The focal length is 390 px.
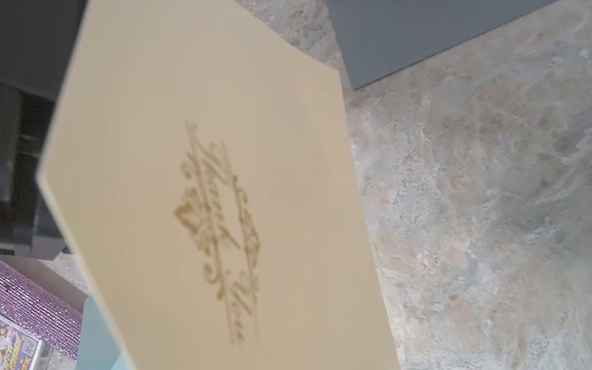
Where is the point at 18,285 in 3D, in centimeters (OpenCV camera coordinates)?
(-26.6, 8.8, 34.4)

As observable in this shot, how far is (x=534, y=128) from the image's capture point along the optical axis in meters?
0.311

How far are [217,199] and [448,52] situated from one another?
0.294 meters

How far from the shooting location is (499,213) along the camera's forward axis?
29.9 centimetres

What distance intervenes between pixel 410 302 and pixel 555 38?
0.205 m

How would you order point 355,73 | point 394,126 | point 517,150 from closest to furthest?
1. point 517,150
2. point 394,126
3. point 355,73

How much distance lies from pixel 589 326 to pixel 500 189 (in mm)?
101

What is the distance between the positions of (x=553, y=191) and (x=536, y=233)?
1.16 inches

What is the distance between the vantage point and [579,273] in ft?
0.905

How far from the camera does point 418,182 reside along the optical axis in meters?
0.319

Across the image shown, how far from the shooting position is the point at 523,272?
284mm

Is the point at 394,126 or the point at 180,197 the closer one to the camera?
the point at 180,197

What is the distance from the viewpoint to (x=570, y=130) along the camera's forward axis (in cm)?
30.5

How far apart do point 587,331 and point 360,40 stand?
26.2 centimetres

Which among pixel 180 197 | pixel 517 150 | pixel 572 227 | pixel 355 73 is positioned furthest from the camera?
pixel 355 73

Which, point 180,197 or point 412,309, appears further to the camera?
point 412,309

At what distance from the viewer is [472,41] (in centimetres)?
34.1

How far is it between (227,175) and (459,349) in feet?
0.795

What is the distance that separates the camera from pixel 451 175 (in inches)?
12.39

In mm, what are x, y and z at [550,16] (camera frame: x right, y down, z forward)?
(182, -109, 332)

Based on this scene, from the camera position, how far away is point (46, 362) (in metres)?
0.348

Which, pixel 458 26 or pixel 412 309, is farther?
pixel 458 26

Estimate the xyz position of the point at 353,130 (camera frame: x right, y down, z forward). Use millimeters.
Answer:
(46, -39, 344)
